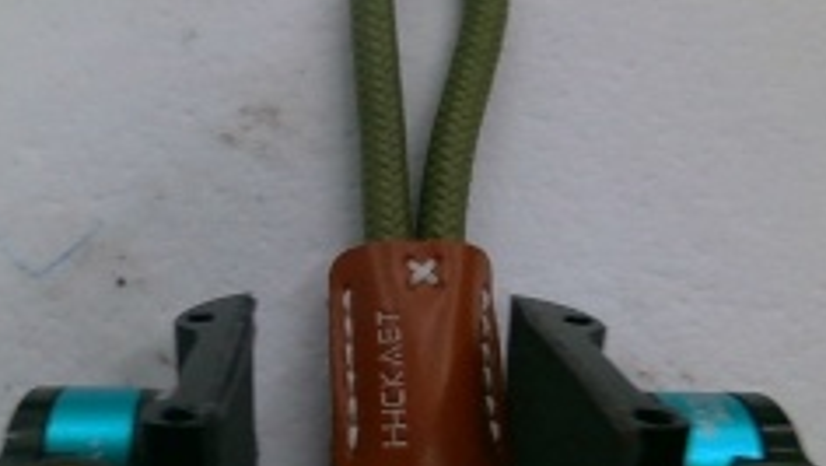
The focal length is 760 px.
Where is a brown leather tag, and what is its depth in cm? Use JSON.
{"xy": [414, 327], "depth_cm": 10.0}
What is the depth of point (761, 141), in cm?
12.2
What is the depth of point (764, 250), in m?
0.118
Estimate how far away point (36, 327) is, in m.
0.111
